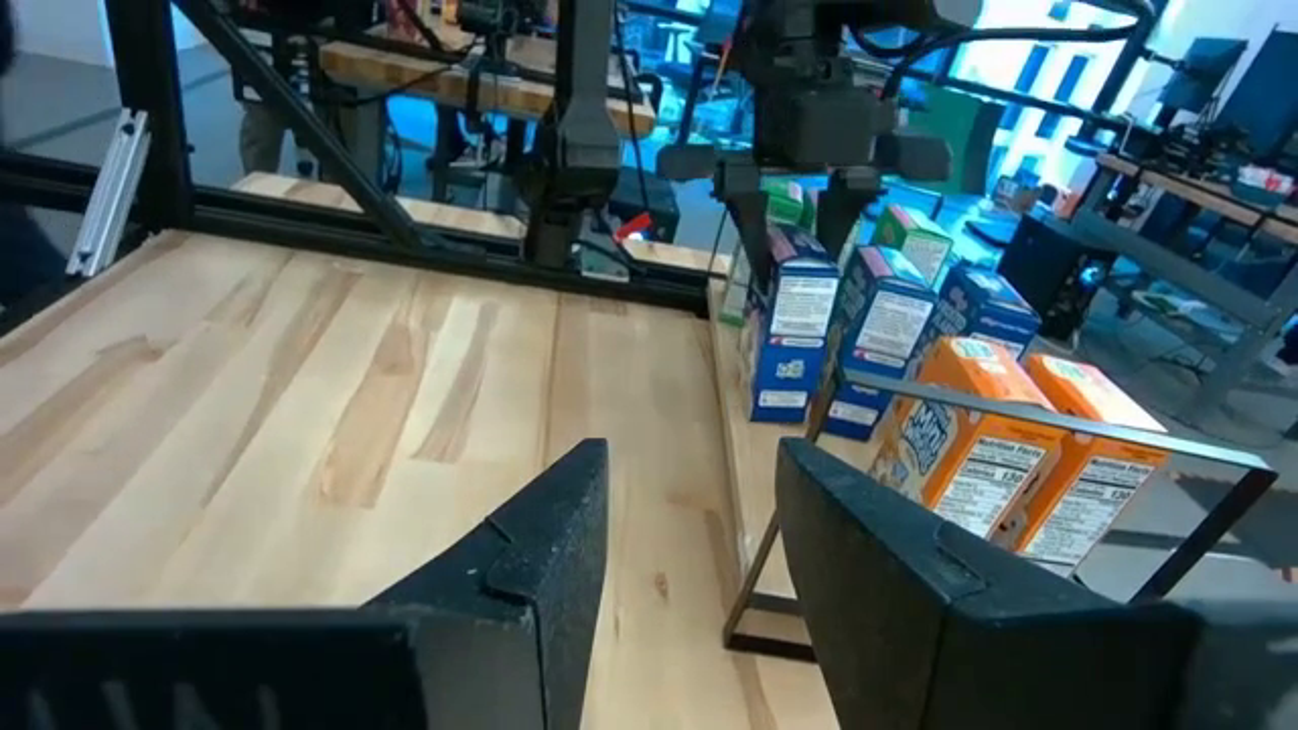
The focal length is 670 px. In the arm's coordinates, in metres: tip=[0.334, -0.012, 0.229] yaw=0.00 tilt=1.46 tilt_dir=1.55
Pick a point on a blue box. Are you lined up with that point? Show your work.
Blue box: at (785, 317)
Going straight down, the gripper lands: below the picture
Gap right in the picture ≈ 0.099 m
Gap up in the picture ≈ 0.308 m
Picture right, in the arm's axes = (cos(yaw), sin(yaw)) = (cos(0.00), sin(0.00)) = (1.000, 0.000)
Picture up, in the arm's axes = (-sin(yaw), cos(yaw)) = (0.000, 1.000)
Move = gap right × picture right + gap up × picture up = 0.099 × (1.000, 0.000) + 0.308 × (0.000, 1.000) = (0.099, 0.308) m
Target = tip + move = (0.334, -0.012) + (0.099, 0.308) = (0.433, 0.296) m
Length of the move = √(0.099² + 0.308²) = 0.324 m
Lined up (within 0.02 m)? 0.324 ≥ 0.02, so no
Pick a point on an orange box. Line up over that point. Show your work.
Orange box: at (962, 457)
Going straight down, the gripper lands: below the picture
Gap right in the picture ≈ 0.167 m
Gap up in the picture ≈ 0.180 m
Picture right, in the arm's axes = (cos(yaw), sin(yaw)) = (cos(0.00), sin(0.00)) = (1.000, 0.000)
Picture up, in the arm's axes = (-sin(yaw), cos(yaw)) = (0.000, 1.000)
Move = gap right × picture right + gap up × picture up = 0.167 × (1.000, 0.000) + 0.180 × (0.000, 1.000) = (0.167, 0.180) m
Target = tip + move = (0.334, -0.012) + (0.167, 0.180) = (0.501, 0.168) m
Length of the move = √(0.167² + 0.180²) = 0.246 m
Lined up before the move (within 0.02 m)? 0.246 ≥ 0.02, so no
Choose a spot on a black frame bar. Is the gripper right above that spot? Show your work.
Black frame bar: at (1260, 477)
Going straight down, the gripper lands: below the picture
Gap right in the picture ≈ 0.278 m
Gap up in the picture ≈ 0.148 m
Picture right, in the arm's axes = (cos(yaw), sin(yaw)) = (cos(0.00), sin(0.00)) = (1.000, 0.000)
Picture up, in the arm's axes = (-sin(yaw), cos(yaw)) = (0.000, 1.000)
Move = gap right × picture right + gap up × picture up = 0.278 × (1.000, 0.000) + 0.148 × (0.000, 1.000) = (0.278, 0.148) m
Target = tip + move = (0.334, -0.012) + (0.278, 0.148) = (0.612, 0.136) m
Length of the move = √(0.278² + 0.148²) = 0.315 m
Lined up (within 0.02 m)? 0.315 ≥ 0.02, so no
